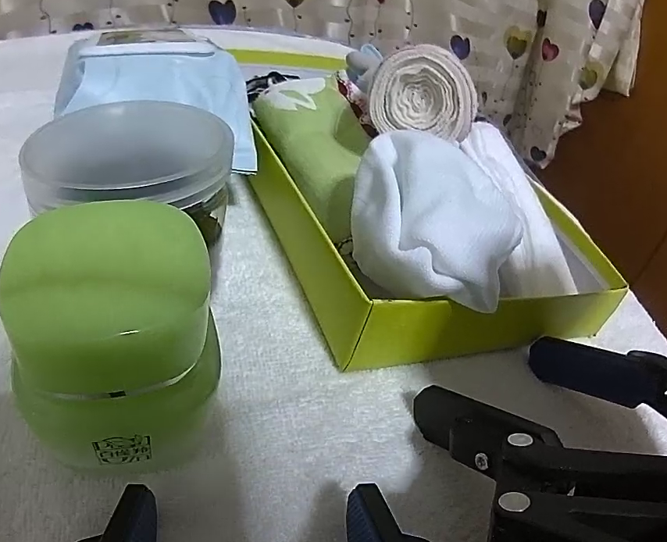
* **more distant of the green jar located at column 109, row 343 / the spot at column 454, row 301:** the spot at column 454, row 301
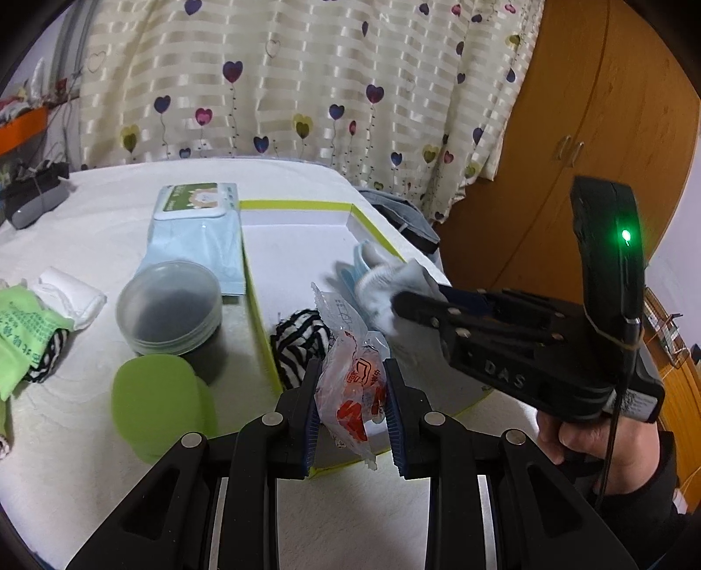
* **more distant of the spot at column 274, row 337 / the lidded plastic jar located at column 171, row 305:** the spot at column 274, row 337
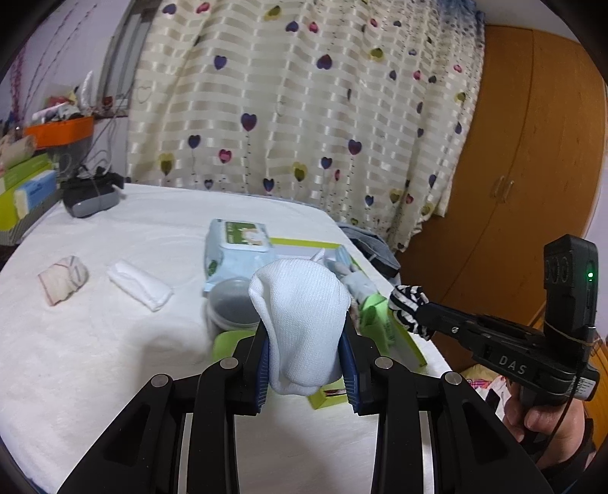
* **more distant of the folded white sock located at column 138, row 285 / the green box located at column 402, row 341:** the green box
